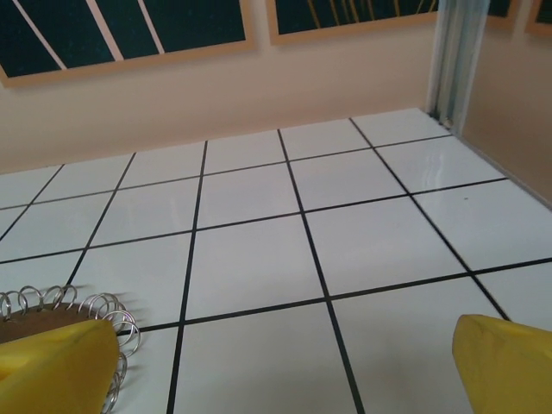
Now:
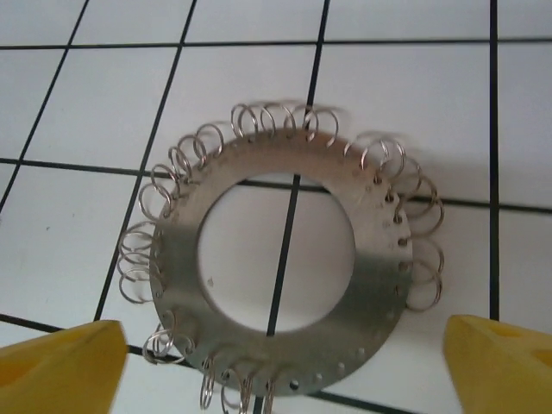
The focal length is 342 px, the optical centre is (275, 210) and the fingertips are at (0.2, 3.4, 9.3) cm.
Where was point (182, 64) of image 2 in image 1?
out of view
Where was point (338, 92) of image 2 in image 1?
[89, 275]
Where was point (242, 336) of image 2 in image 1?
out of view
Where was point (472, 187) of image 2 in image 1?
[168, 316]
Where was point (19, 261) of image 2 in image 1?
out of view
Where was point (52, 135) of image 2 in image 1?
out of view
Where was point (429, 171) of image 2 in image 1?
[141, 312]
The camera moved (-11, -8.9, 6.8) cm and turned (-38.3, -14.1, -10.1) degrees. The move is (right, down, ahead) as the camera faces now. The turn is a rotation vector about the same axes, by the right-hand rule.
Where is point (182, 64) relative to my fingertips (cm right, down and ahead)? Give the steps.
Same point in image 1: out of view, so can't triangulate
Estimated depth ≈ 23.6 cm
Right of the camera = (x − centre x) × depth ÷ focal length = (182 − 275) × 23.6 ÷ 342 = -6.4 cm
Down from the camera = (y − centre y) × depth ÷ focal length = (64 − 210) × 23.6 ÷ 342 = -10.1 cm
From the fingertips = (right, down, depth) − fingertips = (-6.4, -10.1, 23.6) − (0.2, 3.4, 9.3) = (-6.6, -13.5, 14.3) cm
Between the fingers? no
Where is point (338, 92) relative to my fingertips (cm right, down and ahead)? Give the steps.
Same point in image 1: (89, 275)
Lens distortion: small
With the camera's turn undone = (89, 275) rotated by (38.3, 14.1, 10.1) degrees = (185, 8)
Disparity in x = 185 − 338 = -153 px
Pixels from centre = 185 − 275 = -90 px
Depth = (focal length × move right − pixels from centre × move ahead) ÷ disparity = (342 × (-11) − (-90) × 6.8) ÷ (-153) = (-3762 − (-612)) ÷ (-153) = -3150 ÷ (-153) = 20.6 cm
Right of the camera = (x − centre x) × depth ÷ focal length = (338 − 275) × 20.6 ÷ 342 = 3.8 cm
Down from the camera = (y − centre y) × depth ÷ focal length = (92 − 210) × 20.6 ÷ 342 = -7.1 cm
From the fingertips = (right, down, depth) − fingertips = (3.8, -7.1, 20.6) − (0.2, 3.4, 9.3) = (3.6, -10.5, 11.3) cm
Between the fingers? no
